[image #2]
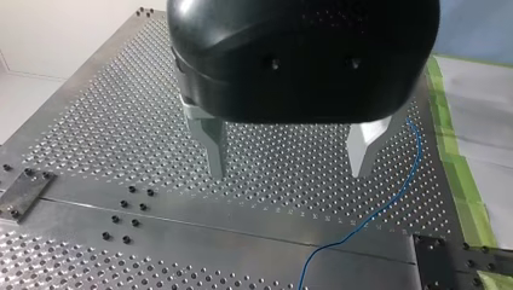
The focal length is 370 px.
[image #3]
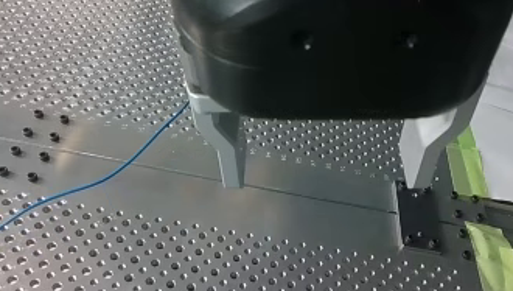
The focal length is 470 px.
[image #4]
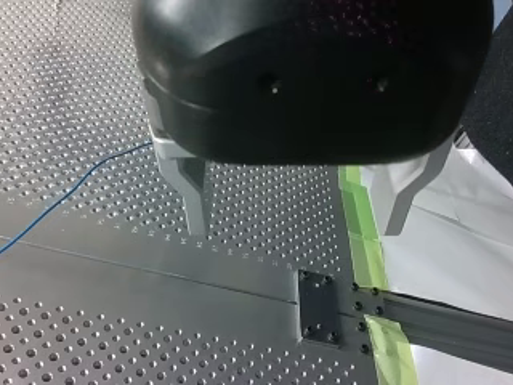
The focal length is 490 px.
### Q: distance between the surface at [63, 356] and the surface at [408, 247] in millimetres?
Approx. 506 millimetres.

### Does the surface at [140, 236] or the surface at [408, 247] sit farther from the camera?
The surface at [408, 247].

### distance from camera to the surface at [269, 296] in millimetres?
Approx. 583 millimetres.

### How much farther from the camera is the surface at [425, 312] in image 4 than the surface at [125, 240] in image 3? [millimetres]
163 millimetres.

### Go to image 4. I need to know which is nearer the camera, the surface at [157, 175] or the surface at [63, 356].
The surface at [63, 356].

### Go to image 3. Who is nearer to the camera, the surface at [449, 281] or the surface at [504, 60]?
The surface at [449, 281].

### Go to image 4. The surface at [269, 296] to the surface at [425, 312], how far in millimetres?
Approx. 227 millimetres.

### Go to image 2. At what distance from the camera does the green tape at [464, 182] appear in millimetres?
Approx. 674 millimetres.

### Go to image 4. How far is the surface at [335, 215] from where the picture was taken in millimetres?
Approx. 735 millimetres.

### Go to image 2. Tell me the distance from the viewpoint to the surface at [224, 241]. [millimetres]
Approx. 540 millimetres.

